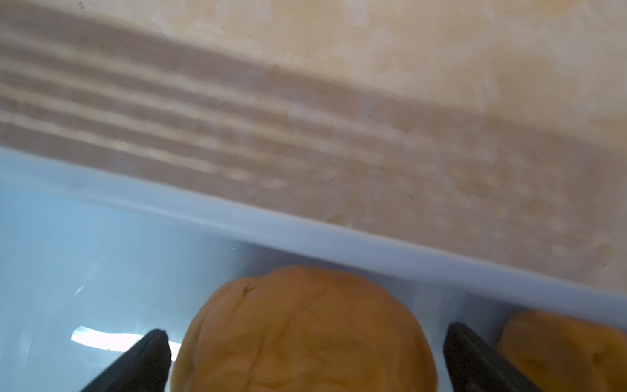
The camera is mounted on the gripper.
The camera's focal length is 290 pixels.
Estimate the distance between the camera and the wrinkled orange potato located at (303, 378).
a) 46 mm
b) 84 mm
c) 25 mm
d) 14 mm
b) 84 mm
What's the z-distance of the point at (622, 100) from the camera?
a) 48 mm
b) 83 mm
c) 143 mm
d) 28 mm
c) 143 mm
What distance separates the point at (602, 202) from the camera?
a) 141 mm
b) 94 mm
a) 141 mm
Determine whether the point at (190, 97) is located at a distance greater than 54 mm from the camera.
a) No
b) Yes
b) Yes
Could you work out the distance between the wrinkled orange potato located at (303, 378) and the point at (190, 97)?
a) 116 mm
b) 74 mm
a) 116 mm
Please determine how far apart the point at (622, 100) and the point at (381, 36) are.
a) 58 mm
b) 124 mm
b) 124 mm
